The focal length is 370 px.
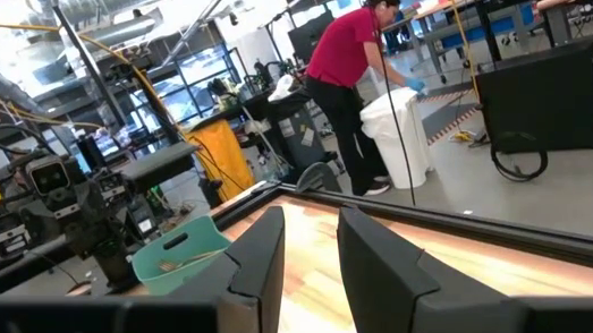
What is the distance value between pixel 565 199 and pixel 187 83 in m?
4.104

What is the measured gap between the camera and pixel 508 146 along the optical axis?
7.279 feet

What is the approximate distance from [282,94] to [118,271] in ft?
8.023

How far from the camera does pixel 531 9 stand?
2959 millimetres

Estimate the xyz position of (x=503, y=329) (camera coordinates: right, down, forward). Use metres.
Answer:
(0.024, 0.019, 0.044)

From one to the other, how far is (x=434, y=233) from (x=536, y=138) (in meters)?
2.046

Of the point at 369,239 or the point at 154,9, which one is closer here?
the point at 369,239

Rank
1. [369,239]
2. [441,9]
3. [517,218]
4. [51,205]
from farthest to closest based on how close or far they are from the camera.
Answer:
[441,9] > [517,218] > [51,205] > [369,239]

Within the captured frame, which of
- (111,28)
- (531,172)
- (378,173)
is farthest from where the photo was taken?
(111,28)

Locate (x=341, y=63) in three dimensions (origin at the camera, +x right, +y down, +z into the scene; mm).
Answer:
(278, -636, 2273)

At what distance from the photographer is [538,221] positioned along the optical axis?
165.5 cm

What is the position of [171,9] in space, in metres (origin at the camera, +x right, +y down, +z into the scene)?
(-1.582, -1.989, 4.515)

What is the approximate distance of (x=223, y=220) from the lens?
0.774m

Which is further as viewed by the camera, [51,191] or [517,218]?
[517,218]

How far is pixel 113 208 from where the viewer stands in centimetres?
56.5

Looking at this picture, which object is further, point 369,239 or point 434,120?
point 434,120

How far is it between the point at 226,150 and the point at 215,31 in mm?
2667

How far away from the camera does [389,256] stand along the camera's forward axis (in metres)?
0.076

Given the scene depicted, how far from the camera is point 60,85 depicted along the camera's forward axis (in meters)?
4.333

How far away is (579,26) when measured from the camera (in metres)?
2.214

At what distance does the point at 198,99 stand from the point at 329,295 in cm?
460.1

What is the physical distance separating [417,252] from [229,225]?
0.725m

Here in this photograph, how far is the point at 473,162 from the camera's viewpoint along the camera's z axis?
2423mm
